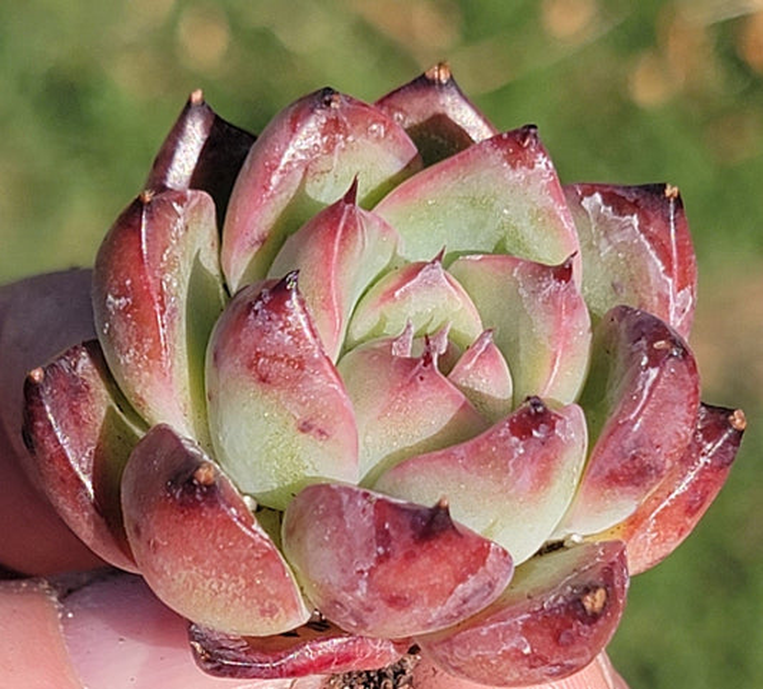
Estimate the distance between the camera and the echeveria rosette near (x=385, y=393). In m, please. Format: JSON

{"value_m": 0.118}

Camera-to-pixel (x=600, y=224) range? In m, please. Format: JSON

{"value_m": 0.131}

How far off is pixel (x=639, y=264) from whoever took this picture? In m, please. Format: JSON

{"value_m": 0.129}

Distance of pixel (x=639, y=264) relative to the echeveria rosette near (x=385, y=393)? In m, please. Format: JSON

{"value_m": 0.022}

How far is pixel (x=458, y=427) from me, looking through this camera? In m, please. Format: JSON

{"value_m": 0.118}

